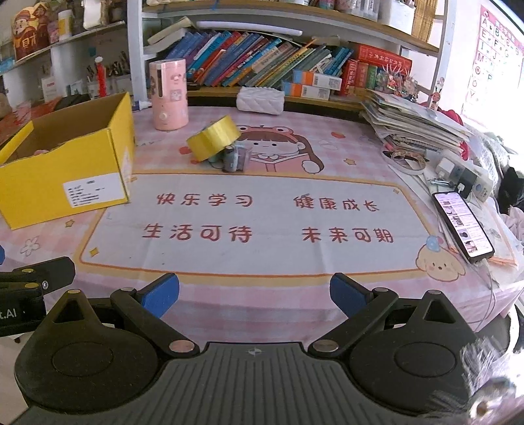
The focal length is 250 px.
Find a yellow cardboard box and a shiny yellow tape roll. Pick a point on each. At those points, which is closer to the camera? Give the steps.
Yellow cardboard box: pixel (84, 171), depth: about 26.4 cm
Shiny yellow tape roll: pixel (219, 135), depth: about 36.6 cm
Depths: 26.4 < 36.6
Answer: yellow cardboard box
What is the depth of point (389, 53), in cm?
58.7
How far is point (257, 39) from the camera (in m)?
0.59
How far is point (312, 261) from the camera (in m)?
0.27
